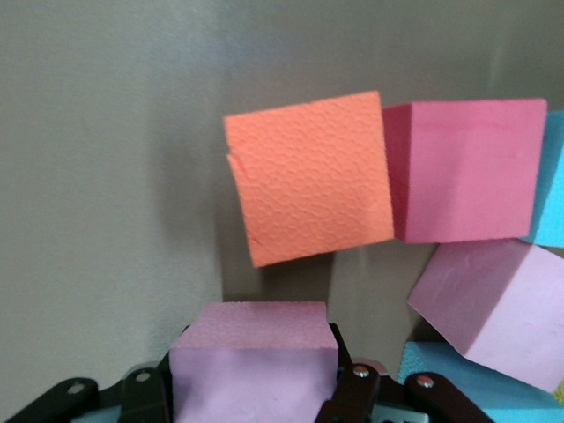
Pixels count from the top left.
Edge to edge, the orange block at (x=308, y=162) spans 57 mm.
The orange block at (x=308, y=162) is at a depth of 126 mm.
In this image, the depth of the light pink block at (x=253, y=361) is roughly 112 mm.
